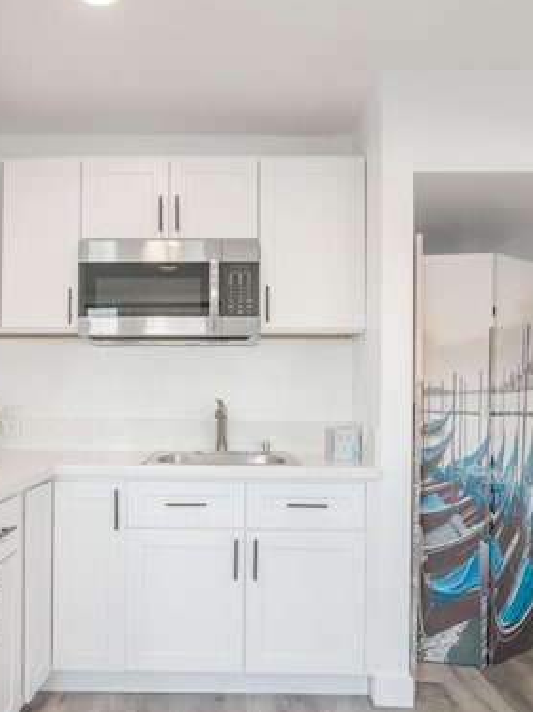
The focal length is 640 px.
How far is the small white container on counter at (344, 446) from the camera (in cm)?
271.3
